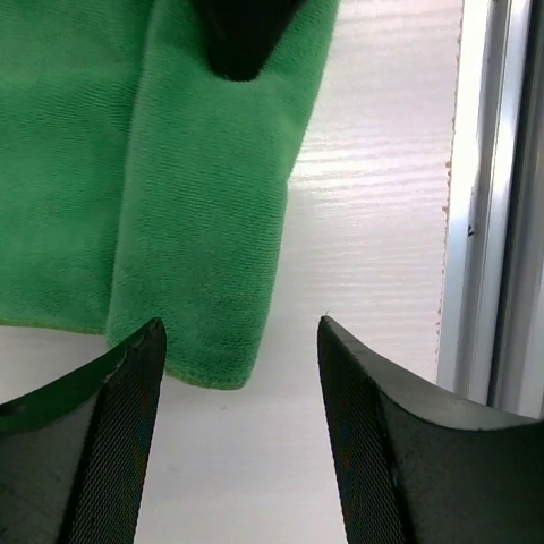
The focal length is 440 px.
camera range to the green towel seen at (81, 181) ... 16.9 centimetres
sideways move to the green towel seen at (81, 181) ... Left by 6.1 centimetres
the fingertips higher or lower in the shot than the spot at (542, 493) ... Higher
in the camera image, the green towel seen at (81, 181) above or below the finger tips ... Above
